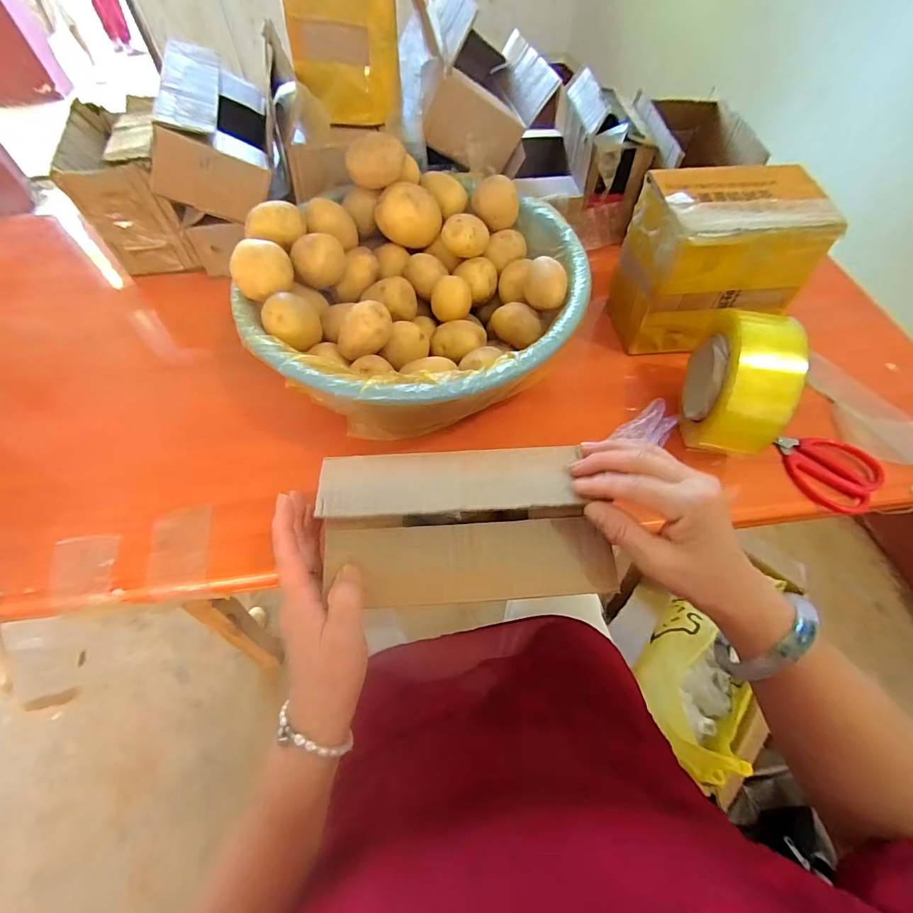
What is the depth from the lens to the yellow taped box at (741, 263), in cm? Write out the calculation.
Opposite edges: (624, 238), (840, 238)
True span across the view ~ 23.1 cm
Apparent span = 840 - 624 = 216 px
Focal length ~ 430 px
Distance = focal length * true span / apparent span = 430 * 23.1 / 216 = 46.0 cm
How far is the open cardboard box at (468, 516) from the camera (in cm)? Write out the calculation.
Opposite edges: (323, 568), (614, 550)
True span across the view ~ 21.2 cm
Apparent span = sqrt((614 - 323)**2 + (568 - 550)**2) = 292 px
Distance = focal length * true span / apparent span = 430 * 21.2 / 292 = 31.2 cm
